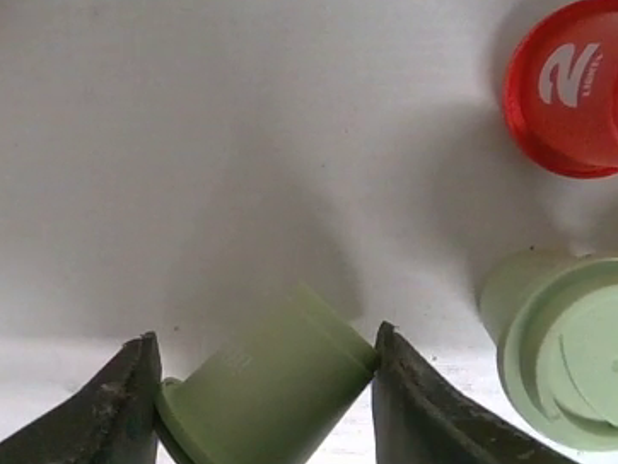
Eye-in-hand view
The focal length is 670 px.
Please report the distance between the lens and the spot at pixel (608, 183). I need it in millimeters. 153 mm
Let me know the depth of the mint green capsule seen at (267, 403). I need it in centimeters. 12 cm
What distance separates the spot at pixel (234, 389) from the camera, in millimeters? 121 mm
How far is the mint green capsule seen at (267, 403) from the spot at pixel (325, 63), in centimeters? 7 cm
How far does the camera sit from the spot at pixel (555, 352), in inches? 5 in
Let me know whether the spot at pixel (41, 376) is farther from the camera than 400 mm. no
